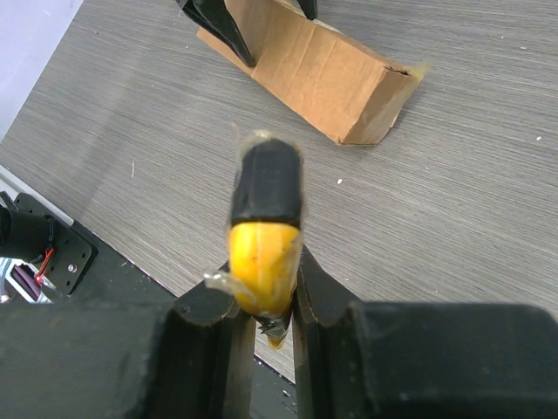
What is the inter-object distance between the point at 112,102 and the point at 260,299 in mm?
524

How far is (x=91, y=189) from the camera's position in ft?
1.555

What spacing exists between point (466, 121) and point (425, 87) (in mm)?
54

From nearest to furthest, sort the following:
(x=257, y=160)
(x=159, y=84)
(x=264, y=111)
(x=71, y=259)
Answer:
(x=257, y=160)
(x=264, y=111)
(x=71, y=259)
(x=159, y=84)

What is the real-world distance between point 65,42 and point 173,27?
0.781 feet

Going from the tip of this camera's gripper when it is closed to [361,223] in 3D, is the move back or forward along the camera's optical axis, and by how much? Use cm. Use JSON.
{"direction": "forward", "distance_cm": 17.5}

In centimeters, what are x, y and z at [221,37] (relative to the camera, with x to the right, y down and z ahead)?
(-5.4, -15.5, 30.7)

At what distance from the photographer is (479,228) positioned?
287 millimetres

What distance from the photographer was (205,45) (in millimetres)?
462

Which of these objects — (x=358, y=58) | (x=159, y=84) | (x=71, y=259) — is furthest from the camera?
(x=159, y=84)

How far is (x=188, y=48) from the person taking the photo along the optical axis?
47.3 cm

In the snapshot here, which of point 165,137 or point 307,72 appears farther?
point 165,137

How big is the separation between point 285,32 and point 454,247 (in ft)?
0.789

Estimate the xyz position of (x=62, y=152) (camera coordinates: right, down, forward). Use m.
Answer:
(-0.334, -0.087, 0.518)

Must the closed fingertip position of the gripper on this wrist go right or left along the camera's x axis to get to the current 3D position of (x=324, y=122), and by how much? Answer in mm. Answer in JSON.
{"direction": "right", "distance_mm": 40}

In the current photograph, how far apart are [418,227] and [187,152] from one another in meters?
0.282

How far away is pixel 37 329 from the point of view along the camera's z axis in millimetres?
32

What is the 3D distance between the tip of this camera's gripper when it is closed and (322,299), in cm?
6.8

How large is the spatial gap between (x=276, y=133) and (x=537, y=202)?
25.3cm

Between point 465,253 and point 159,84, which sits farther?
point 159,84

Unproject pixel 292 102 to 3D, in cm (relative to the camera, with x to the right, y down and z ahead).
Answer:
(1.1, -9.6, 30.8)

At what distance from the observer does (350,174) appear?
1.119 ft

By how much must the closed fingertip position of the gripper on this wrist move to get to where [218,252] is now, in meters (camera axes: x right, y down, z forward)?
(-0.065, 0.030, 0.225)

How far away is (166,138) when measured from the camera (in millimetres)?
445

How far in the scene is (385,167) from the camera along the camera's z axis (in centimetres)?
33.0

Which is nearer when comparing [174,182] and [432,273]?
[432,273]

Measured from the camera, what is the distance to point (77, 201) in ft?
1.571
